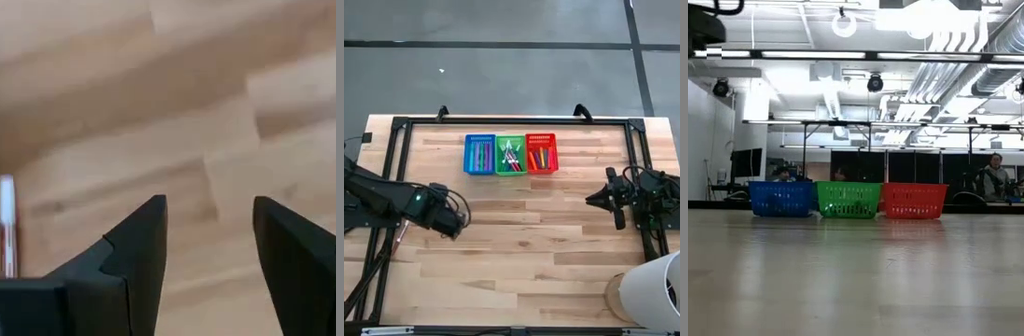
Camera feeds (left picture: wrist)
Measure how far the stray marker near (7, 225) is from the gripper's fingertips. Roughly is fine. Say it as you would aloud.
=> One hundred ninety millimetres.
